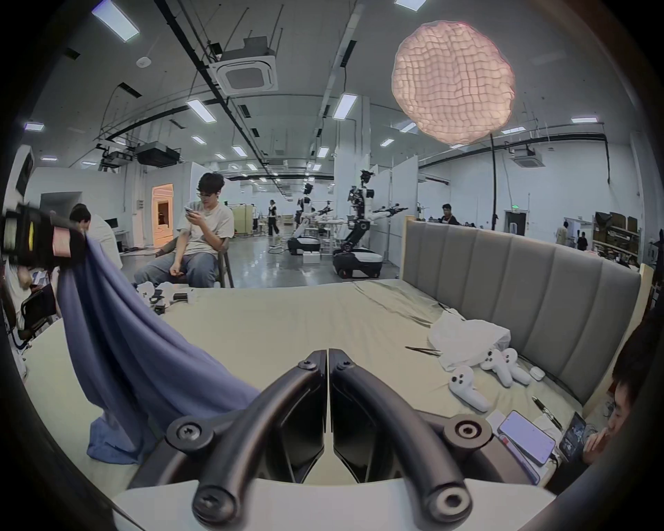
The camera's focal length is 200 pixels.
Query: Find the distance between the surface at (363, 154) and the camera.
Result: Looks like 548.5cm.
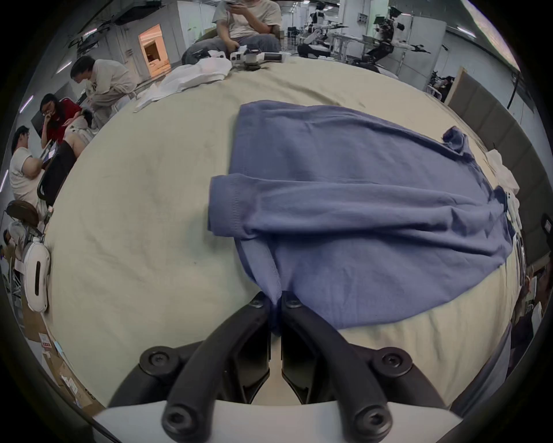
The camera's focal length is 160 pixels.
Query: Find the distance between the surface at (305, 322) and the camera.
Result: Looks like 7.1cm.
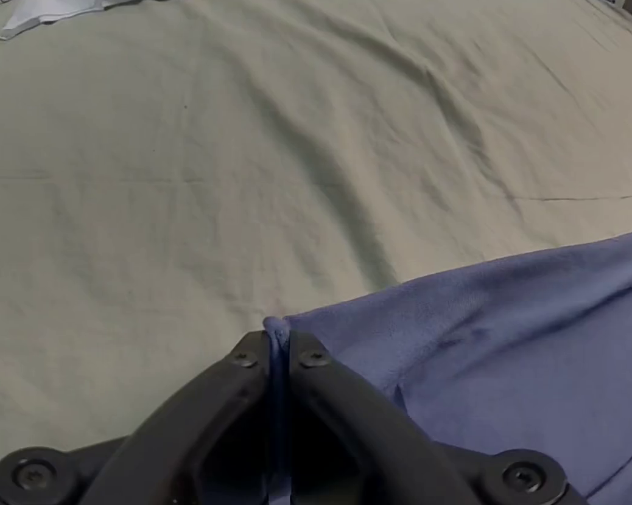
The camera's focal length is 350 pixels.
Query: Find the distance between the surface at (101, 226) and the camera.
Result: Looks like 18.3cm.
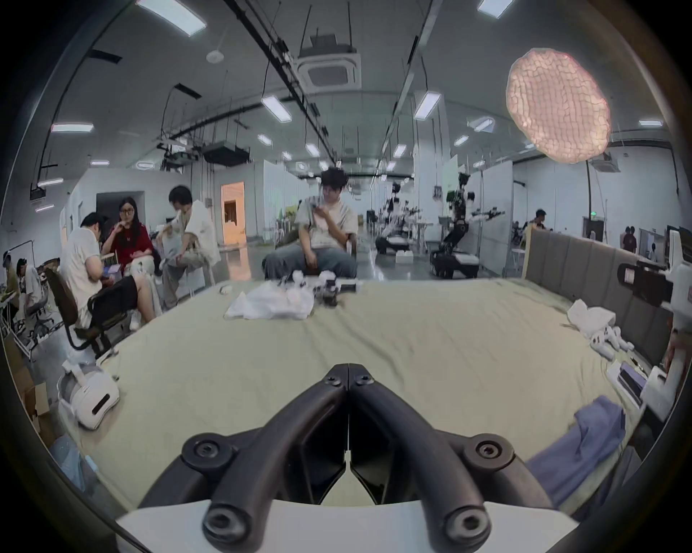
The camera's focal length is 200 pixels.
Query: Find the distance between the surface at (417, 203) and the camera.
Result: Looks like 552.3cm.
